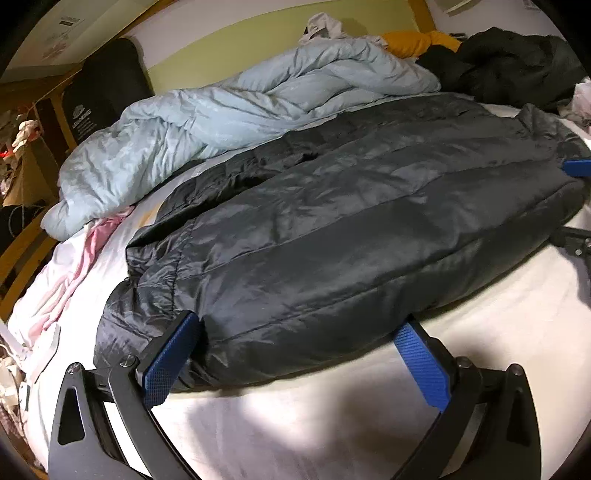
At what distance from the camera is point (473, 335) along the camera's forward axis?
7.9 cm

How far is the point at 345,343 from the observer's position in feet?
0.287

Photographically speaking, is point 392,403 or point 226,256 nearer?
point 392,403

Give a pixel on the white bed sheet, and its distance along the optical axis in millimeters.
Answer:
(369, 413), 75 millimeters

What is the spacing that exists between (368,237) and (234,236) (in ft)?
0.250

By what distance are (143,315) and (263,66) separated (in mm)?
744

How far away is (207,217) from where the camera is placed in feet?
0.546

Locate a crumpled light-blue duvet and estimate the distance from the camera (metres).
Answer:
(236,114), 0.525 metres

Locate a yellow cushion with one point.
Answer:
(417, 42)

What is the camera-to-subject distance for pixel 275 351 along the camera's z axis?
88 mm

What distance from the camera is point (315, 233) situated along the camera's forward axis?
10.8cm

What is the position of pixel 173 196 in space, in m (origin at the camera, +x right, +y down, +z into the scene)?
(-0.167, -0.070, 0.280)

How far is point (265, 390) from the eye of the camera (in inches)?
3.91

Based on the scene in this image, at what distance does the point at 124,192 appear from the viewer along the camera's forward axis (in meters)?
0.522

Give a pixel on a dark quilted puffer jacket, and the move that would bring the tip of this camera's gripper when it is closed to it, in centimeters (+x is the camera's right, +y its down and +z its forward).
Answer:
(332, 236), offset (1.8, -3.9, -2.8)

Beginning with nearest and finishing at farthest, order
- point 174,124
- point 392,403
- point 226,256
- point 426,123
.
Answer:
point 392,403 < point 226,256 < point 426,123 < point 174,124

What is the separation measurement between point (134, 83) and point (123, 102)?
10.6 centimetres

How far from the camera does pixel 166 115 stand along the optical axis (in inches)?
21.32

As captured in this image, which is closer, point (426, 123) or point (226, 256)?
point (226, 256)

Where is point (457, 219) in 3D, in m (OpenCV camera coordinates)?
(0.072, -0.012, 0.081)

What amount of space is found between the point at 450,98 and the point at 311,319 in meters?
0.386
